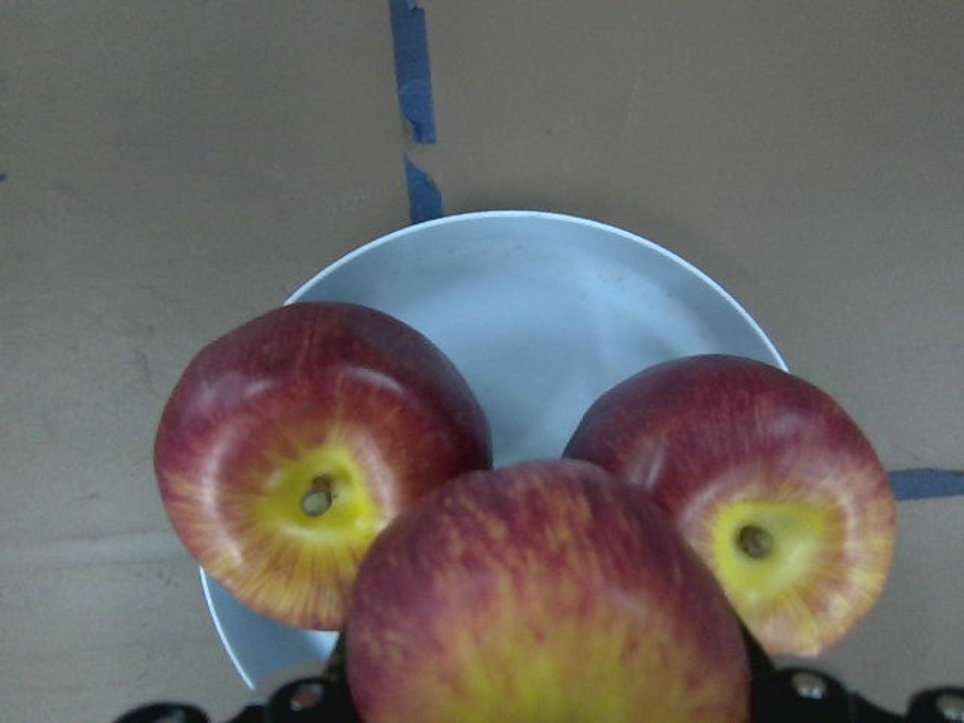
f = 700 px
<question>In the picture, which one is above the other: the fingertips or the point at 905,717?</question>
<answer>the fingertips</answer>
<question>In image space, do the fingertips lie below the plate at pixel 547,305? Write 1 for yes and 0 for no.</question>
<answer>1</answer>
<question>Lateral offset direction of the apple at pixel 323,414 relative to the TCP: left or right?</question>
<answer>left</answer>
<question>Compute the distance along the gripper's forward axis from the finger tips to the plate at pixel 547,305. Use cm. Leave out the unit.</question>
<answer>6.1</answer>
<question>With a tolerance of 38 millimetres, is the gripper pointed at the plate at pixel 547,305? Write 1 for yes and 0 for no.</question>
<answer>0</answer>
